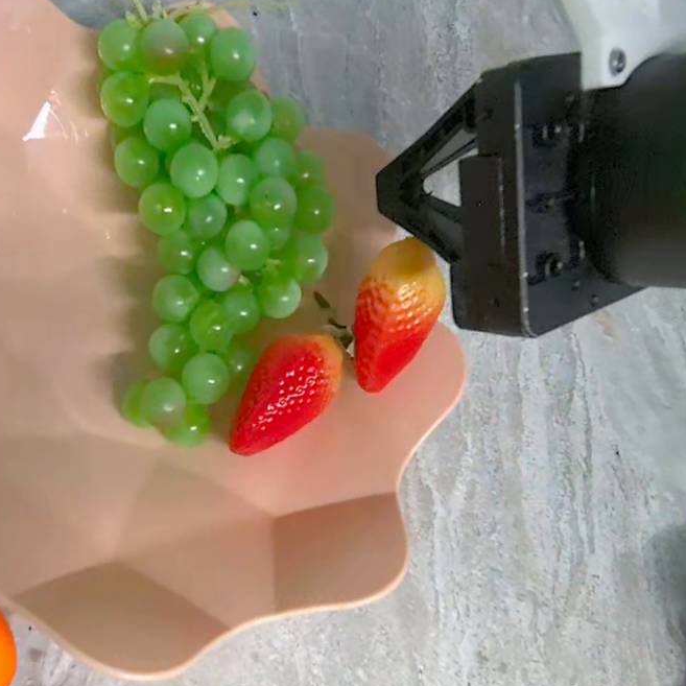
If you widened the canvas to add room next to the yellow-tinged strawberry at (x=397, y=310) on the side away from the red strawberry at (x=287, y=391), which edge would you extend, left or right?
(A) left (B) right
B
When shrinking the frame from the left edge only, which survives the crop longest, the yellow-tinged strawberry at (x=397, y=310) or the red strawberry at (x=287, y=391)?
(A) the yellow-tinged strawberry (B) the red strawberry
A
